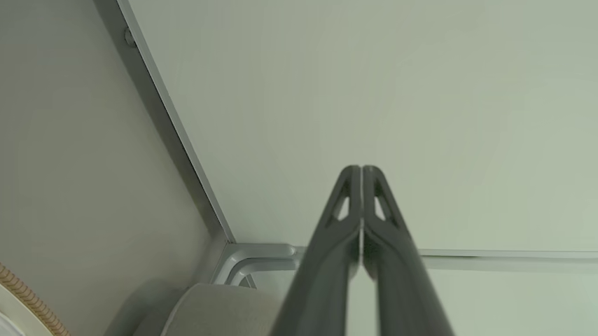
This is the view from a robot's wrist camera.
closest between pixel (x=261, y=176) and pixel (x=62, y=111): pixel (x=62, y=111)
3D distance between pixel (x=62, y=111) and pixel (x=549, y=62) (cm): 74.5
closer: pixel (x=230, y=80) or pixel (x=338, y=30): pixel (x=338, y=30)
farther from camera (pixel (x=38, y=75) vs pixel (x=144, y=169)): pixel (x=144, y=169)
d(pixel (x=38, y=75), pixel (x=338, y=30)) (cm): 43.9
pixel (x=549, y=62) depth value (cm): 45.6
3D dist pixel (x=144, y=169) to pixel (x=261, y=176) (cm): 23.2
